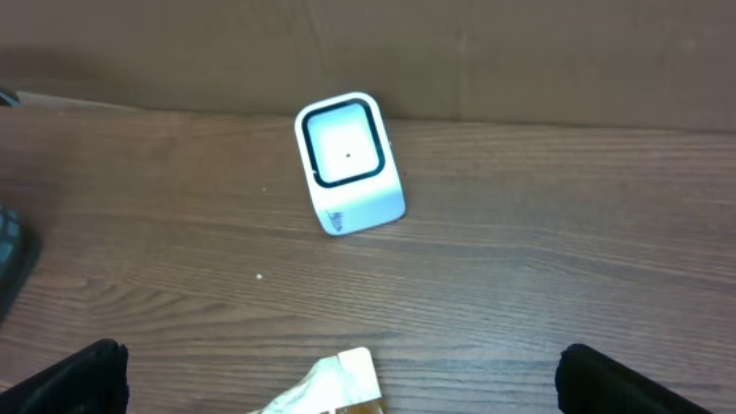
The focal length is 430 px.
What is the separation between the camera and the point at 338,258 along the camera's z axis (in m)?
0.458

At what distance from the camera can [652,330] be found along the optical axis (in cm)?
37.8

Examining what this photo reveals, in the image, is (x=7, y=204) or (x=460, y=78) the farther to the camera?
(x=7, y=204)

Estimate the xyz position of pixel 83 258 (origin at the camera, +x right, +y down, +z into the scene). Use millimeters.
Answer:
(-351, 64, 513)

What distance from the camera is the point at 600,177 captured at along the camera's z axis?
1.487 feet

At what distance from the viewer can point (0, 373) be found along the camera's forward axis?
1.502 ft

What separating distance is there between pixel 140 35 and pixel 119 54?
6.7cm

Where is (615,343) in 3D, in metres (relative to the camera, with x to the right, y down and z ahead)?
(0.215, 0.119, 0.378)

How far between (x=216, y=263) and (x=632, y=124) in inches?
18.85

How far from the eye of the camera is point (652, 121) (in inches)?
17.72

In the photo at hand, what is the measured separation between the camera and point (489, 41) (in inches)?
15.96

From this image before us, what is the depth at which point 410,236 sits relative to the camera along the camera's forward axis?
18.01 inches

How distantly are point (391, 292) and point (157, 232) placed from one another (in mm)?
297

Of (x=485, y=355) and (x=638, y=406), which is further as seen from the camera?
(x=485, y=355)

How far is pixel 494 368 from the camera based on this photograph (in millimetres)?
384

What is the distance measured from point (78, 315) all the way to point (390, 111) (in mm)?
436

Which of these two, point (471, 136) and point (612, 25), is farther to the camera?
point (471, 136)
